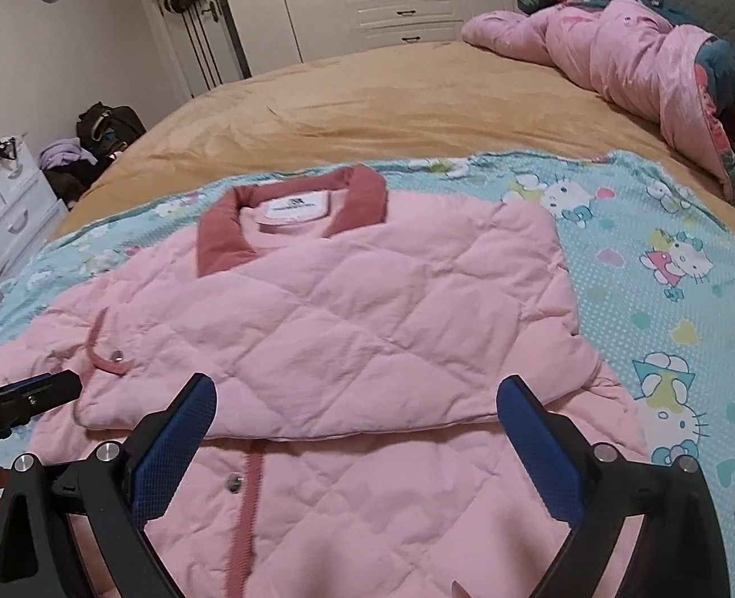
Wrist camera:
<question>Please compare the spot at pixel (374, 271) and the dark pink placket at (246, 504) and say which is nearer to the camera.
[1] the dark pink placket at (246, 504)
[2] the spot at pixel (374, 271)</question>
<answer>[1]</answer>
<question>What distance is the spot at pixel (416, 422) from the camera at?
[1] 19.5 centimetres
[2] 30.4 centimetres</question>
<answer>[1]</answer>
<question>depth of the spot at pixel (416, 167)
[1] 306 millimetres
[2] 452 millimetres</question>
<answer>[2]</answer>
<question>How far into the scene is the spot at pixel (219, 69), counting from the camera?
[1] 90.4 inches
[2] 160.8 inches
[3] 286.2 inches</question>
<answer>[1]</answer>
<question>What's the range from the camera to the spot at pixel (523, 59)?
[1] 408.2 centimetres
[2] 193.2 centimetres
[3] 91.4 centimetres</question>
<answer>[3]</answer>
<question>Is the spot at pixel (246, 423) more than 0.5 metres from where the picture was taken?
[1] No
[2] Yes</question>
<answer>[1]</answer>
